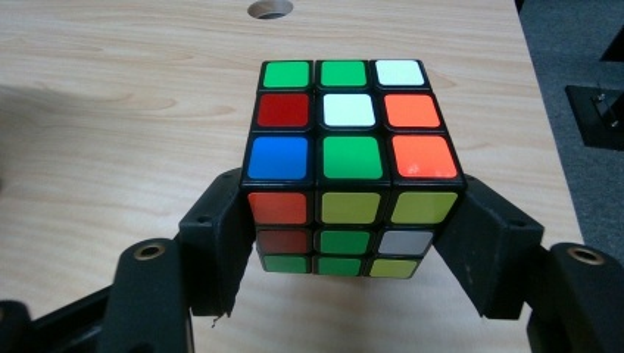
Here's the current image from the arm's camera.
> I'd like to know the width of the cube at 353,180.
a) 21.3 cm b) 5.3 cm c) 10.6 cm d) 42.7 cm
b) 5.3 cm
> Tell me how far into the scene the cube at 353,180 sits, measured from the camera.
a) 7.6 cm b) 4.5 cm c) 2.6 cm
a) 7.6 cm
